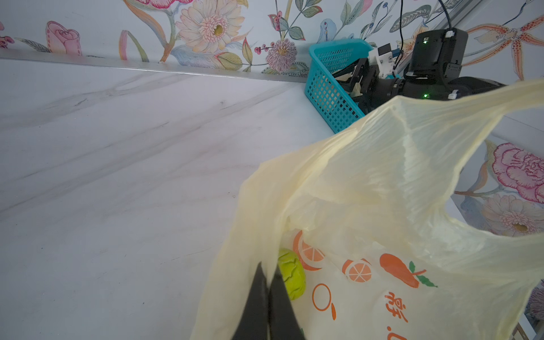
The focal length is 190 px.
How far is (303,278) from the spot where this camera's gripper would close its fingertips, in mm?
198

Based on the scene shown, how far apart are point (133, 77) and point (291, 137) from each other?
1.098 ft

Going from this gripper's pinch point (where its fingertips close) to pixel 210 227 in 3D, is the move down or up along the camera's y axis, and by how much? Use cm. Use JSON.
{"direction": "down", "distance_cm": 4.0}

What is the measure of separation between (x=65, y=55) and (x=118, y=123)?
175 millimetres

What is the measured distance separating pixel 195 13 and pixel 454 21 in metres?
0.71

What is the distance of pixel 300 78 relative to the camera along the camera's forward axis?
554mm

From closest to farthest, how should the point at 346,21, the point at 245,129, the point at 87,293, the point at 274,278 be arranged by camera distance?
the point at 274,278 → the point at 87,293 → the point at 245,129 → the point at 346,21

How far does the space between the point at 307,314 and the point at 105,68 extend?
523mm

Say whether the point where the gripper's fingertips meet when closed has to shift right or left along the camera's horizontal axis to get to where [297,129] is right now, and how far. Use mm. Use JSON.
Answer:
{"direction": "right", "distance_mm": 67}

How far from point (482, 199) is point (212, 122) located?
75.2cm

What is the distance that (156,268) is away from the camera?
25.4 centimetres

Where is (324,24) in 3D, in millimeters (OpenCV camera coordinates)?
(139, -333, 481)

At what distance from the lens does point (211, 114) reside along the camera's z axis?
38.8 cm

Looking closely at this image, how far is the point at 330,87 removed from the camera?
0.43 metres

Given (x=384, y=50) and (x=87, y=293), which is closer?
(x=87, y=293)

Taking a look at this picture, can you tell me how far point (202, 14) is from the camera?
1.232 ft

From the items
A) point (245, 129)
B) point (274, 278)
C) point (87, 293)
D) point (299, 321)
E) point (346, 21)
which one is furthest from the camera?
point (346, 21)

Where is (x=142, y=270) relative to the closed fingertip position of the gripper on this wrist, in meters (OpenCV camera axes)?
(-0.165, 0.077, 0.153)

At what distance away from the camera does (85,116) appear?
1.004ft

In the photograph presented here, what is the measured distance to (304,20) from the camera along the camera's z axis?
0.46 meters

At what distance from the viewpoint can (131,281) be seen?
24.0cm

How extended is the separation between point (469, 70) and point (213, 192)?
2.485 ft

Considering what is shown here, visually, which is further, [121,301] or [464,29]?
[464,29]

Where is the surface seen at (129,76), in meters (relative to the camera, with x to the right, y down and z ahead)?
(-0.267, -0.159, 0.364)

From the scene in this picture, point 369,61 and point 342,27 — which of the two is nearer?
point 369,61

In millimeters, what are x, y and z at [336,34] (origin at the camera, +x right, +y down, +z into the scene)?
(183, -333, 518)

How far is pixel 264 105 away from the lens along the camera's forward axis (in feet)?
1.47
